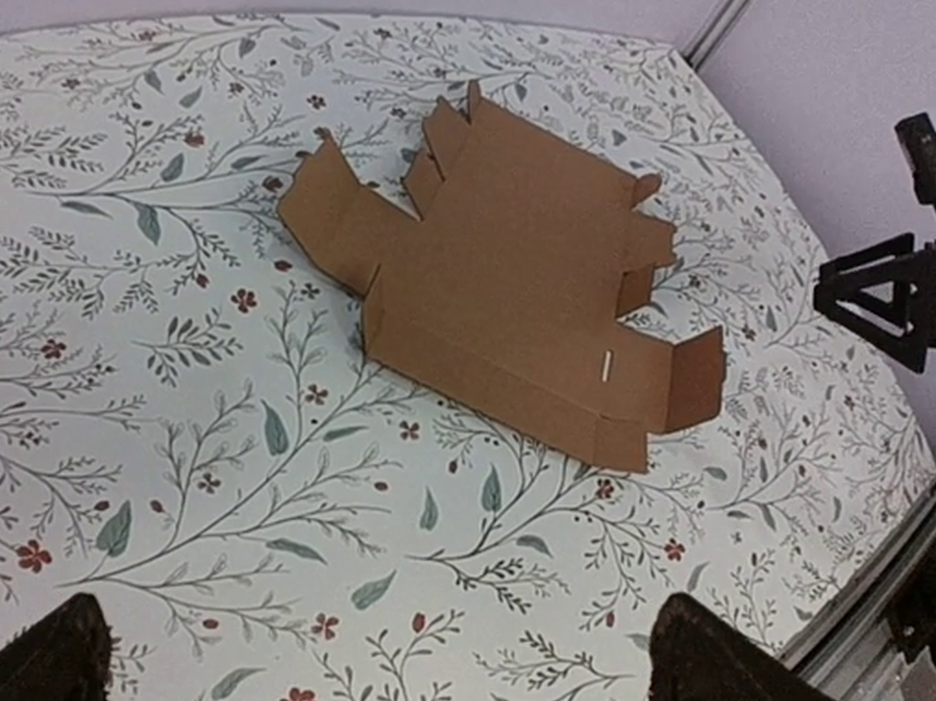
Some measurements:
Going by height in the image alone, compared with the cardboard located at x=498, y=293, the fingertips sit lower.
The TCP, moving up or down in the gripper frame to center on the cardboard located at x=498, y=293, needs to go 9.3 cm down.
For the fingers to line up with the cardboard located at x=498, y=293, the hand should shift 8.8 cm right.
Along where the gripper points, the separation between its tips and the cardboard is 37.0 cm.
